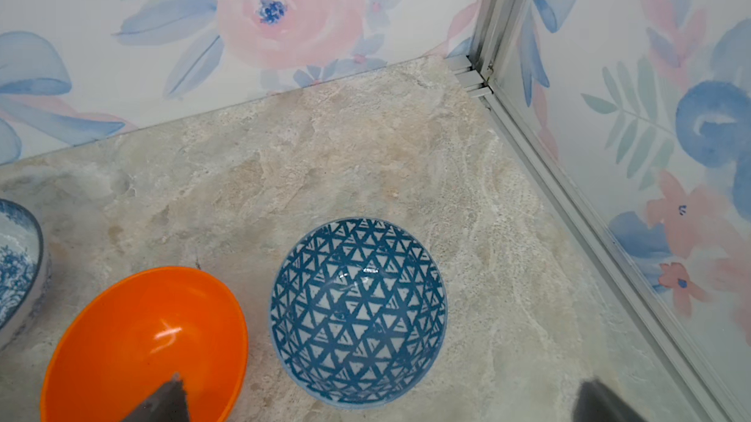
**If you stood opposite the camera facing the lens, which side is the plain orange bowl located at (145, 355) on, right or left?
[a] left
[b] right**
[b] right

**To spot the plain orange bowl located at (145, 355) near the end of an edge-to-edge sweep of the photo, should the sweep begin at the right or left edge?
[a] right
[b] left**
[a] right

